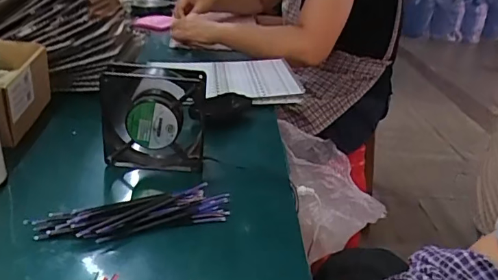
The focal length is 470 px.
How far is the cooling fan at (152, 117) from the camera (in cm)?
58.1
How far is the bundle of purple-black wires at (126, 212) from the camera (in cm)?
49.6
